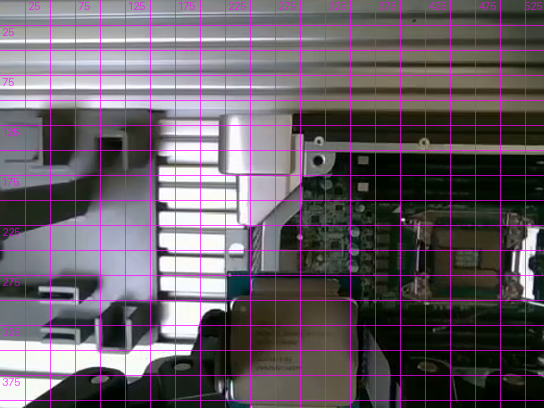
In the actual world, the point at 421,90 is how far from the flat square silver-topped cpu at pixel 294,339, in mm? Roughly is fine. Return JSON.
{"value_mm": 304}
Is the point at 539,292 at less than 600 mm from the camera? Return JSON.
{"value": true}
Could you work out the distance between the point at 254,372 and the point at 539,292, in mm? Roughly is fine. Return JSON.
{"value_mm": 322}
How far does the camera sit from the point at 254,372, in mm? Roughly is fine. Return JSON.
{"value_mm": 146}
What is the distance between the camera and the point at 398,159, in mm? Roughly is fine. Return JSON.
{"value_mm": 370}
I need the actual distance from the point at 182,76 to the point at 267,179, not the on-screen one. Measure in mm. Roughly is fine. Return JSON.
{"value_mm": 198}
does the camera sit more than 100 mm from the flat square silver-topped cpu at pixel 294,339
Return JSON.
{"value": true}
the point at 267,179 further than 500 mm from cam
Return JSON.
{"value": false}
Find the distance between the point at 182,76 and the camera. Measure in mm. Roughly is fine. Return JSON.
{"value_mm": 385}
